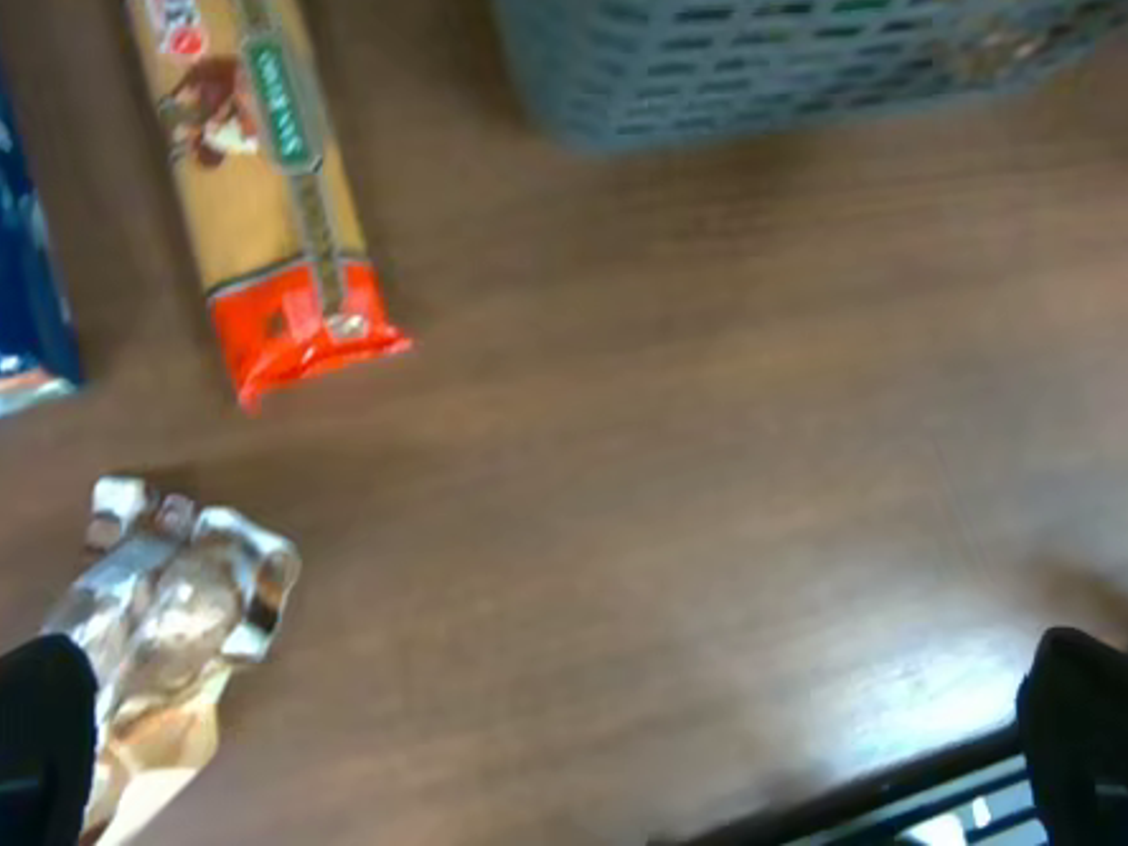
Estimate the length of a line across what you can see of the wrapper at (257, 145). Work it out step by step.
True span ~ 8.1 cm
Opposite edges: (173, 172), (328, 123)
Apparent span = sqrt((328 - 173)**2 + (172 - 123)**2) = 163 px
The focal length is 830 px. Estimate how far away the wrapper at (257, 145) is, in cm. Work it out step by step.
Distance = focal length * true span / apparent span = 830 * 8.1 / 163 = 41.2 cm
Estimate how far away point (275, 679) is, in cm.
40.1
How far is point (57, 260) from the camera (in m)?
0.417
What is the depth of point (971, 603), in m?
0.482
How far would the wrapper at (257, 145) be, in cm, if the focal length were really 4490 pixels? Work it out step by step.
Distance = focal length * true span / apparent span = 4490 * 8.1 / 163 = 223.1 cm
